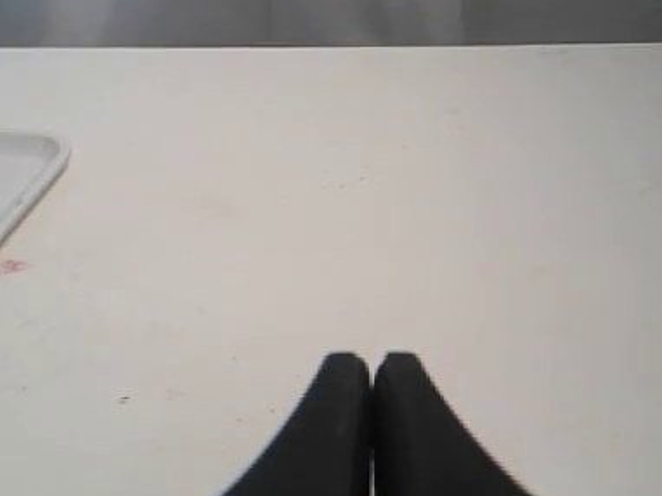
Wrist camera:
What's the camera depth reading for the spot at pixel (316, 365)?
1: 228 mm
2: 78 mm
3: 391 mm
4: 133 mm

3: 391 mm

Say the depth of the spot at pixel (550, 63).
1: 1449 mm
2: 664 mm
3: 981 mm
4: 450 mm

2: 664 mm

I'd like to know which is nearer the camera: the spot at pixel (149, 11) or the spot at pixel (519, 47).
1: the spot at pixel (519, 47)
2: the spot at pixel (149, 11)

1: the spot at pixel (519, 47)

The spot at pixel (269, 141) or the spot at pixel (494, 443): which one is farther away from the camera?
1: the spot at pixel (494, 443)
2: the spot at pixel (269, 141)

2: the spot at pixel (269, 141)

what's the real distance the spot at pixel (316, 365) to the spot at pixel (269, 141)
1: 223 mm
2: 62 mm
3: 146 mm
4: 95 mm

1: 223 mm

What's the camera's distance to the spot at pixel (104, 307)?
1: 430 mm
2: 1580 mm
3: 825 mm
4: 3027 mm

1: 430 mm

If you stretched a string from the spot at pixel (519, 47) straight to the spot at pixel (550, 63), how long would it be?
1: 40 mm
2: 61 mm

1: 40 mm

